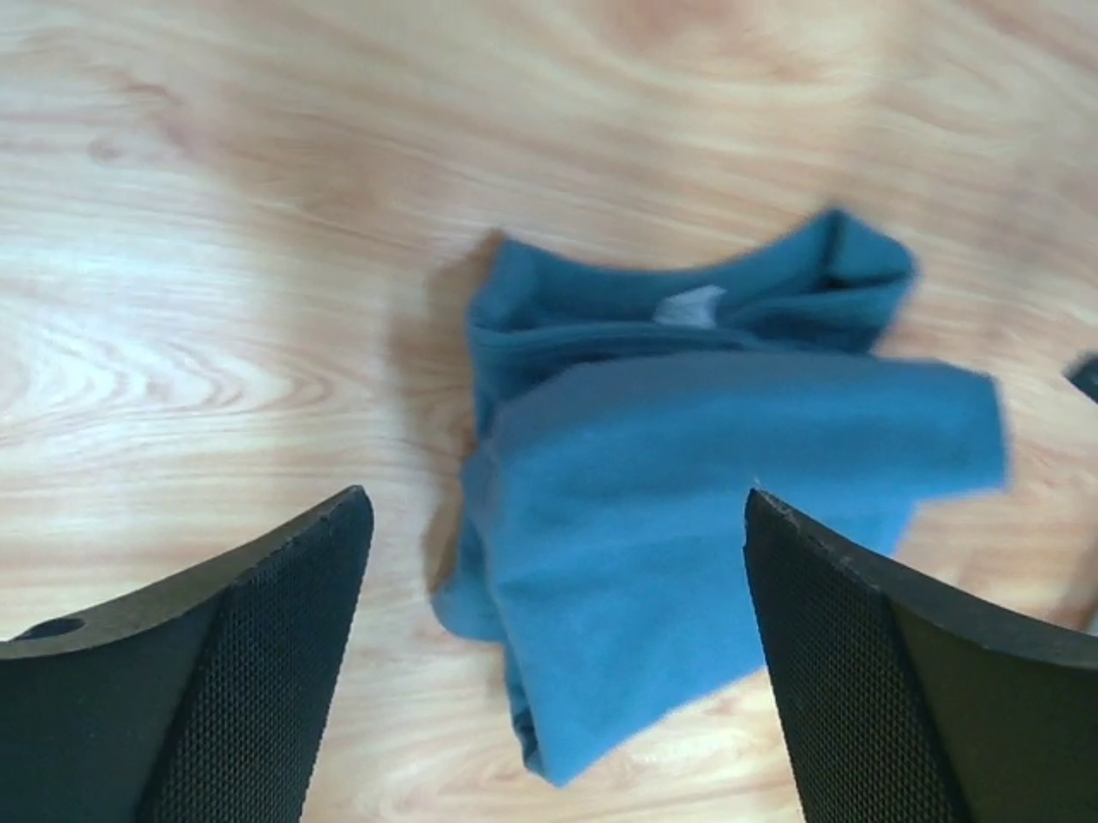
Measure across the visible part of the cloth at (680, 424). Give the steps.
True size ≈ 22.5 cm
Endpoints: (457, 560), (908, 288)
Apparent size = sqrt((908 - 457)^2 + (560 - 288)^2) = 527 px
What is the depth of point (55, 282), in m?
0.201
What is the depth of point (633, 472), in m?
0.214
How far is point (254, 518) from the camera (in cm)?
25.3
